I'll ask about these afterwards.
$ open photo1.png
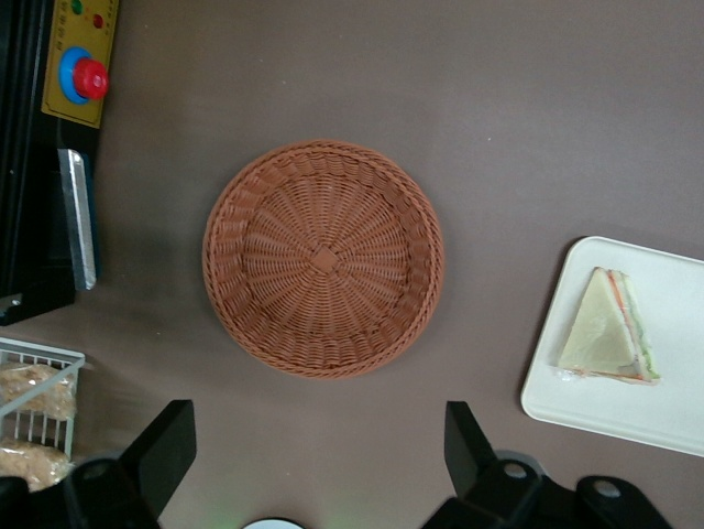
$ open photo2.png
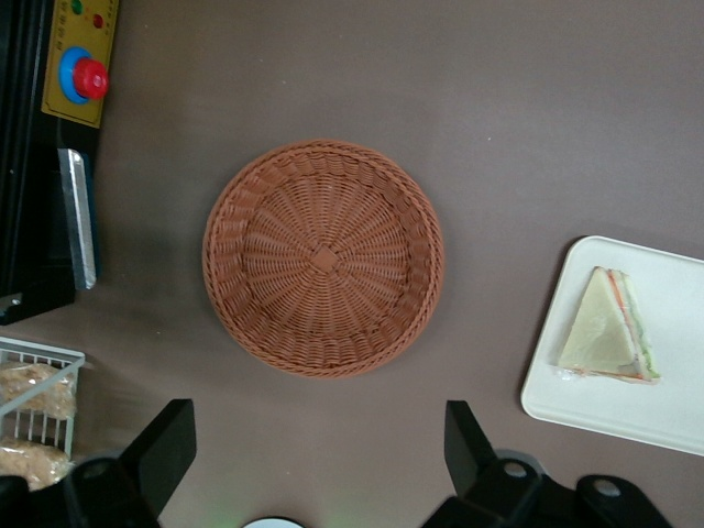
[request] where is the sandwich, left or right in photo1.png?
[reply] right
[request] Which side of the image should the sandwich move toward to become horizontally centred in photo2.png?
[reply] left
